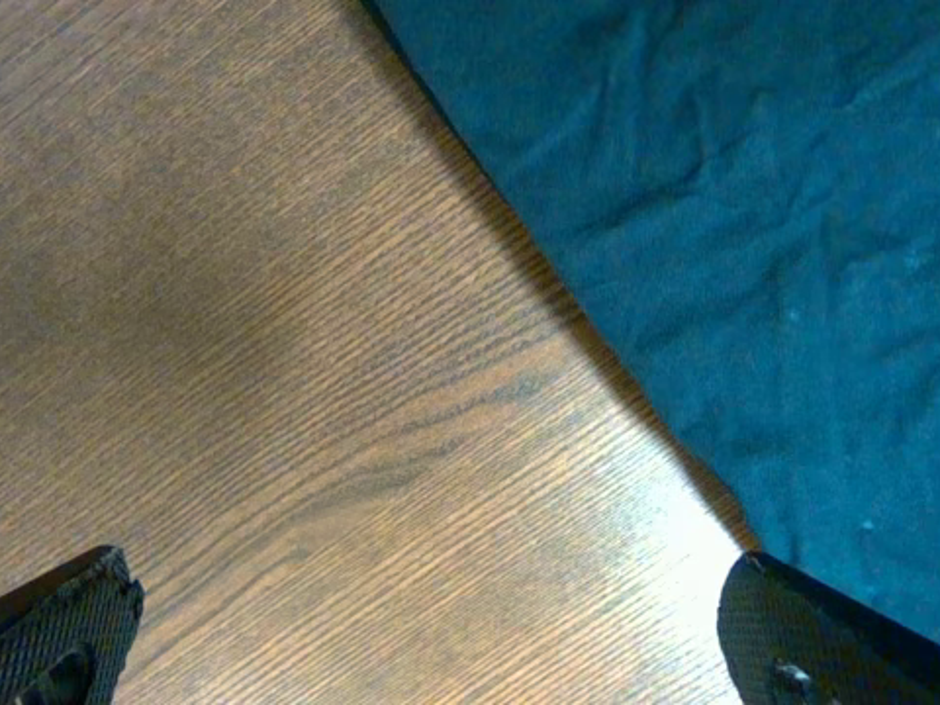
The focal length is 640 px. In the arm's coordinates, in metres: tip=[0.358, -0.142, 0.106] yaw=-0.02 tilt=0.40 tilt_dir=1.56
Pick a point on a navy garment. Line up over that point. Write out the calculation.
Navy garment: at (770, 165)
Going straight down, the gripper lands at: (430, 444)
Offset right in the picture ≈ 0.100 m
Offset up in the picture ≈ 0.086 m
Picture right, in the arm's axes = (cos(yaw), sin(yaw)) = (cos(-0.02), sin(-0.02)) = (1.000, -0.020)
Picture up, in the arm's axes = (-sin(yaw), cos(yaw)) = (0.020, 1.000)
Move = offset right × picture right + offset up × picture up = 0.100 × (1.000, -0.020) + 0.086 × (0.020, 1.000) = (0.102, 0.084) m
Goal = tip + move = (0.358, -0.142) + (0.102, 0.084) = (0.460, -0.058) m
Length of the move = √(0.102² + 0.084²) = 0.132 m
Lined up already (within 0.02 m)? 0.132 ≥ 0.02, so no
